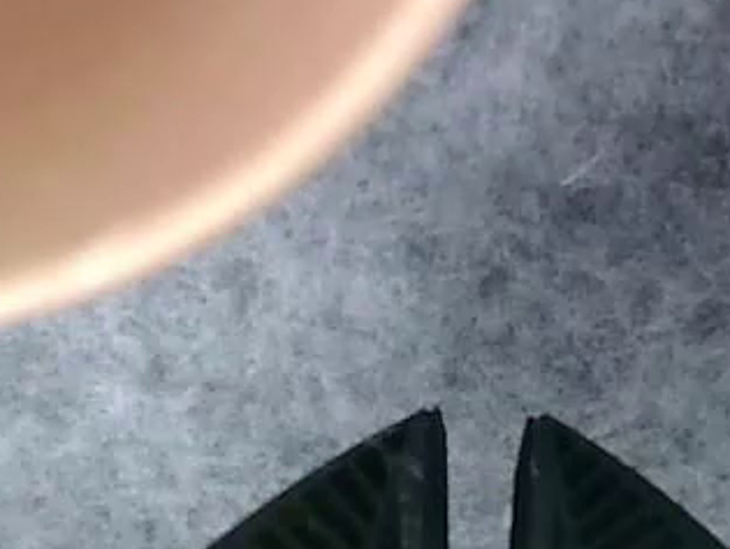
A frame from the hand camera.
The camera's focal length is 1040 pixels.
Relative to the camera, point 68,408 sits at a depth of 14.1 cm.
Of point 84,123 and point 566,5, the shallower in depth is point 84,123.
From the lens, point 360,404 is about 13.8 cm away.
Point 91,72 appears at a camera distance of 8.5 cm.
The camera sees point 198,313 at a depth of 13.7 cm.
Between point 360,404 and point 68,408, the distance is 3.7 cm.
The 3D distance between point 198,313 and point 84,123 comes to 6.5 cm.
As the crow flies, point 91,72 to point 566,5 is 6.4 cm.
